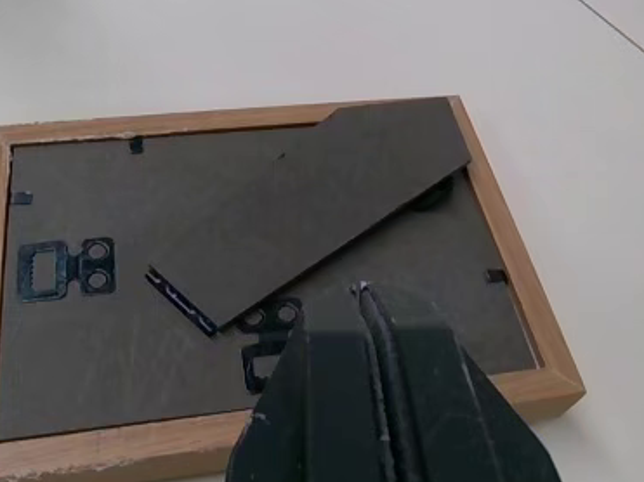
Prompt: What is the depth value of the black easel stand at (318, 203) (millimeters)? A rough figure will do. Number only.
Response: 199

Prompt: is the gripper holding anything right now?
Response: nothing that can be seen

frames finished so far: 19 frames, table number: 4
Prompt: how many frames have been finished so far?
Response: 19 frames have been finished so far.

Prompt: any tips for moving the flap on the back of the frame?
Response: lift it gently by its free edge and let it swing on its hinge so it doesn't bend or tear.

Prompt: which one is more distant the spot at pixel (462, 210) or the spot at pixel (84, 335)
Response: spot at pixel (462, 210)

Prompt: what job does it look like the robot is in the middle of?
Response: it seems to be working with the back of a picture frame, maybe folding or opening its stand.

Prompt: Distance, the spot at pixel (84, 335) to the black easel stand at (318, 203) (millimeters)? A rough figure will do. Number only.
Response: 74

